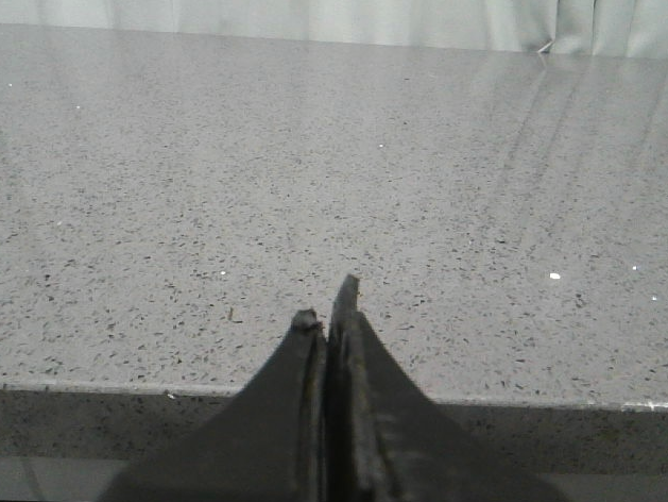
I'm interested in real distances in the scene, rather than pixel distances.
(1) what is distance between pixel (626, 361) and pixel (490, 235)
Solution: 9.7 cm
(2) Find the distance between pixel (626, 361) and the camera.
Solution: 20.8 cm
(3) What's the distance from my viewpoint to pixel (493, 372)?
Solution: 19.9 cm
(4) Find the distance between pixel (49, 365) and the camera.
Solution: 19.2 cm
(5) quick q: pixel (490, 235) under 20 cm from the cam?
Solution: no
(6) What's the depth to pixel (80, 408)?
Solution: 18.6 cm
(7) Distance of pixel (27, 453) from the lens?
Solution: 19.5 cm
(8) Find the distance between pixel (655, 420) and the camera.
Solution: 19.0 cm
